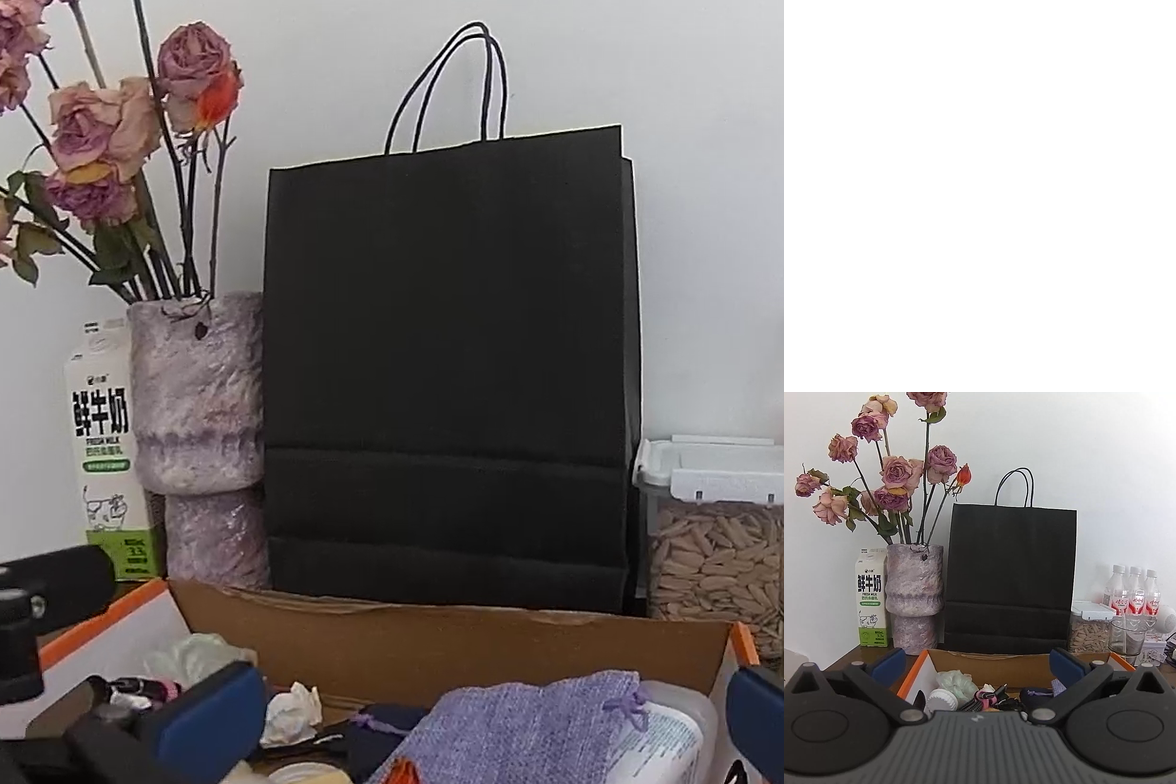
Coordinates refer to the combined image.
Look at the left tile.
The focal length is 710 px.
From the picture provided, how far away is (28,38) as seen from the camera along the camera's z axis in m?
0.401

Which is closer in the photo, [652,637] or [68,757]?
[68,757]

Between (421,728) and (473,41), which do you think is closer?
(421,728)

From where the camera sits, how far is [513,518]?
42.7 cm

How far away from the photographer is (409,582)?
46.2 cm

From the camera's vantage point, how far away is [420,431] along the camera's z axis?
45.1cm

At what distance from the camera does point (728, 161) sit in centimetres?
45.2

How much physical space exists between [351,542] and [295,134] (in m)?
0.349

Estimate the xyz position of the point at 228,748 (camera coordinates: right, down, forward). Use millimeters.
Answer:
(-29, 58, 105)

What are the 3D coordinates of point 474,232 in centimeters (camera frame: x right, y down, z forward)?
(4.8, -9.9, 42.5)

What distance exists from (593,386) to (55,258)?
24.21 inches

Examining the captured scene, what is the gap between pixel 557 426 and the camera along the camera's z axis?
408mm

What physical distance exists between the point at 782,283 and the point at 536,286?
0.195 m

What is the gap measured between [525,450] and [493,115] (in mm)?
270

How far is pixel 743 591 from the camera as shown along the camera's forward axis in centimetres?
37.5

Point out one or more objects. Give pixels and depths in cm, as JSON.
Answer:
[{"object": "black paper bag", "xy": [449, 387], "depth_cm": 43.9}, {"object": "milk carton", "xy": [103, 454], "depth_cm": 58.6}, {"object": "purple cloth pouch", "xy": [517, 750], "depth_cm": 22.9}, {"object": "white bottle", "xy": [666, 755], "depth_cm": 21.1}, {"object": "seed jar", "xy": [705, 558], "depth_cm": 38.3}, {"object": "box", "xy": [449, 644], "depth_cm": 34.3}]

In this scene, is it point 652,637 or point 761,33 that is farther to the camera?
point 761,33

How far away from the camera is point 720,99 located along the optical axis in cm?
44.8
